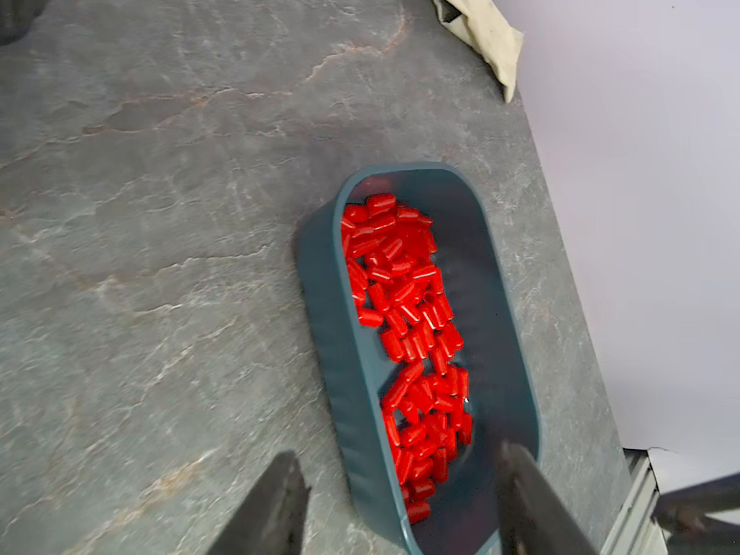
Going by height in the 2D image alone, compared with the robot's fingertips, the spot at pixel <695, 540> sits lower.
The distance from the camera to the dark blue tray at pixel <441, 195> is 14.5 inches.
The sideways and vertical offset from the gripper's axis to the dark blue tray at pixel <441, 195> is 1.6 inches right and 2.2 inches down.
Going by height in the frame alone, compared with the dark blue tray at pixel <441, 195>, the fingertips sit lower.
